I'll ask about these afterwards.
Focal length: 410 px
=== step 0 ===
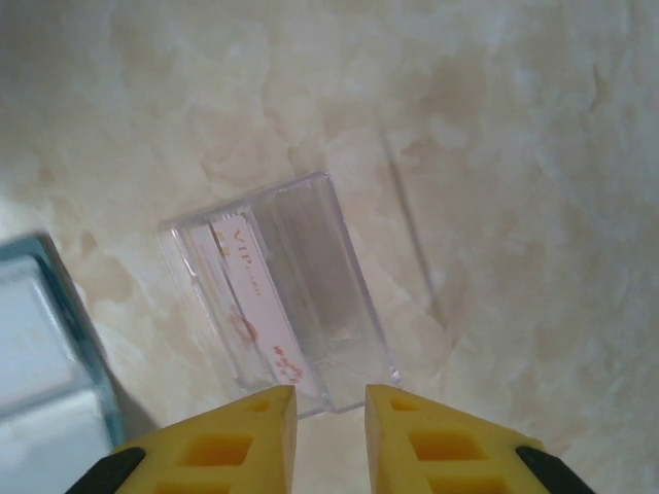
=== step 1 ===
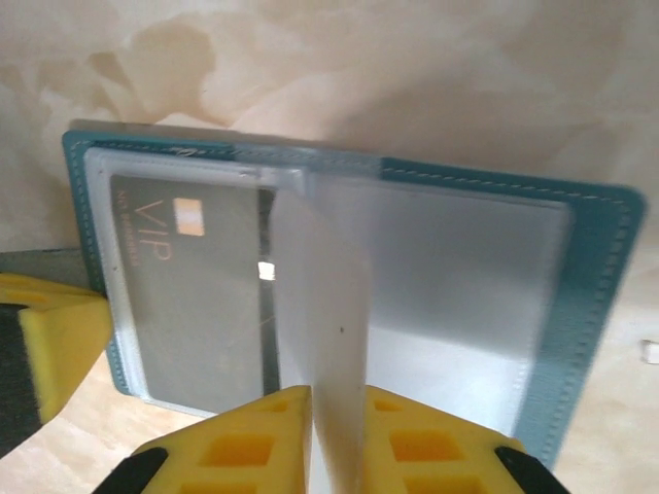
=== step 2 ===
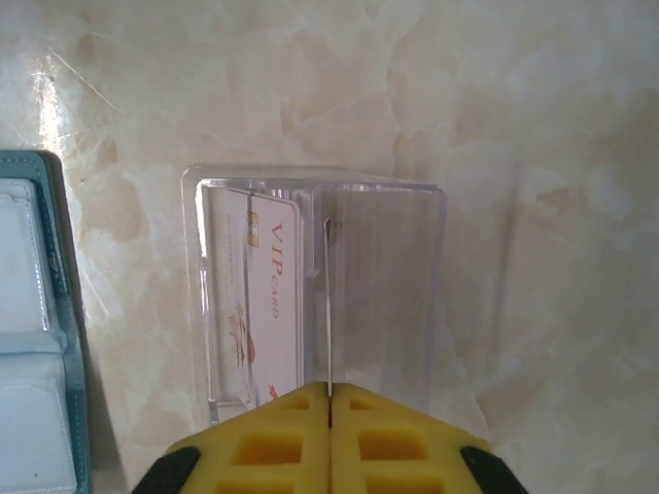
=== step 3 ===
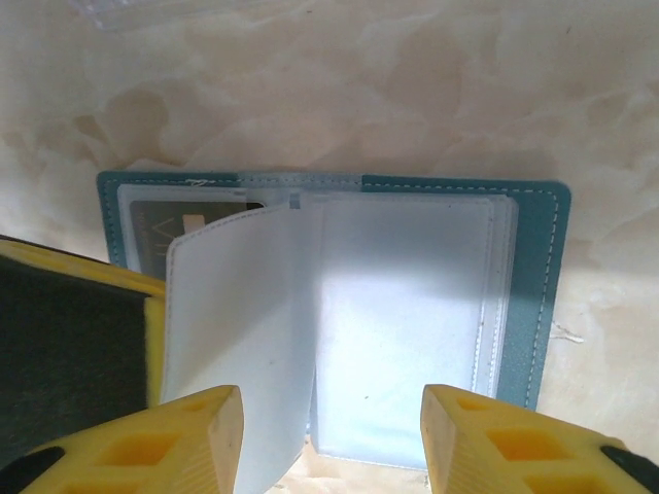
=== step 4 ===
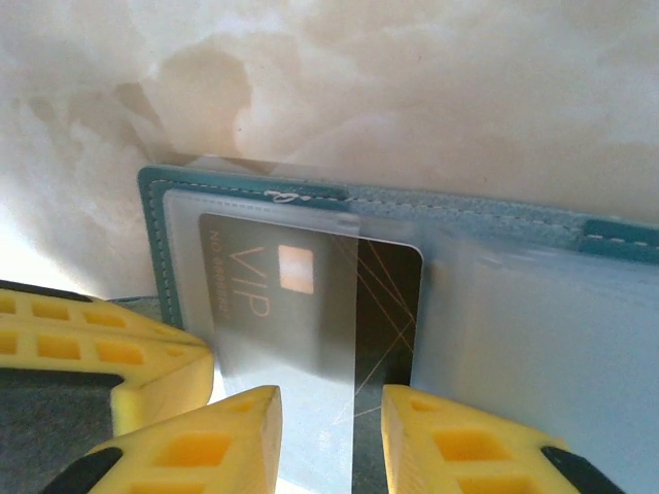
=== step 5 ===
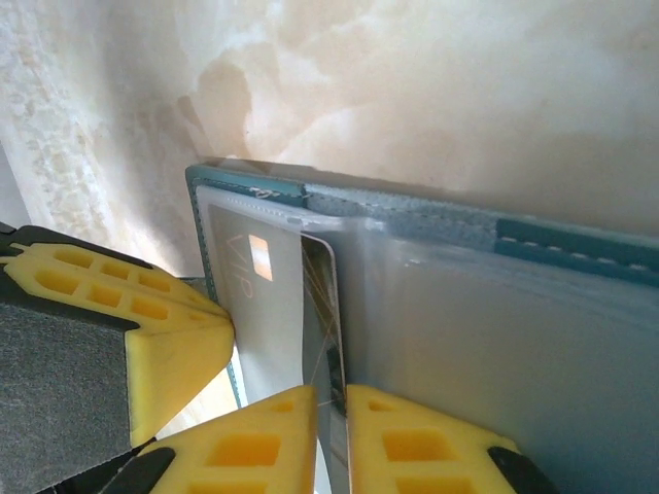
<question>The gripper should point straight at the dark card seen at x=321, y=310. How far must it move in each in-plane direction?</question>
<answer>0.2 centimeters to the left and 2.0 centimeters up</answer>
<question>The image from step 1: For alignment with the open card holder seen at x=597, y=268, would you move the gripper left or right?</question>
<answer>Right</answer>
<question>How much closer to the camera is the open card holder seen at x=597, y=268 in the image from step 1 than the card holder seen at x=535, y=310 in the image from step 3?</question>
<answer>2.3 centimeters</answer>
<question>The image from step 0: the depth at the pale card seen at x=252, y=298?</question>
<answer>18.6 centimeters</answer>
